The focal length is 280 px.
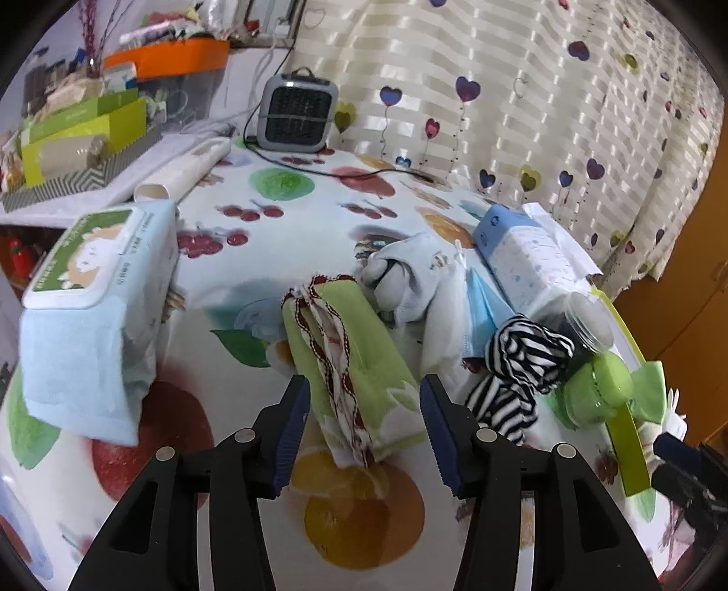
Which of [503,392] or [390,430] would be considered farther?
[503,392]

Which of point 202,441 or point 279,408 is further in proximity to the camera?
point 202,441

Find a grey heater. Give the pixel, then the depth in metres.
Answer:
[296,114], 0.345 metres

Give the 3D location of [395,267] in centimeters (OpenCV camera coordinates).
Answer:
(2.1, -2.7, 17.8)

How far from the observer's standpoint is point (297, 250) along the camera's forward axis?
23.5 cm

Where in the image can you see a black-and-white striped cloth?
[523, 359]

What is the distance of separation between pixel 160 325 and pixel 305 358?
0.106 m

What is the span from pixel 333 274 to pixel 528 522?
243 mm

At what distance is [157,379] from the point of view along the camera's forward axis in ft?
0.423

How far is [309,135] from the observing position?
14.89 inches

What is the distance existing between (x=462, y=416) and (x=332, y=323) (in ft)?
0.273

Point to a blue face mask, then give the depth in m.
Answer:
(480,309), 0.209 m

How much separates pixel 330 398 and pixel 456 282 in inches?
4.77

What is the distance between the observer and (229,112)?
514 mm

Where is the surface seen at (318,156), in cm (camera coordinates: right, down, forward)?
(-7.4, -25.3, 41.1)

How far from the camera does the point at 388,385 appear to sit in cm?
13.6

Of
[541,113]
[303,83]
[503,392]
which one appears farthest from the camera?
[541,113]

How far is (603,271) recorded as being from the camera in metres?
0.792

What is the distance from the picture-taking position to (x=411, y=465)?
0.140 meters

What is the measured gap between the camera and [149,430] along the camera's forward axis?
10.9 centimetres
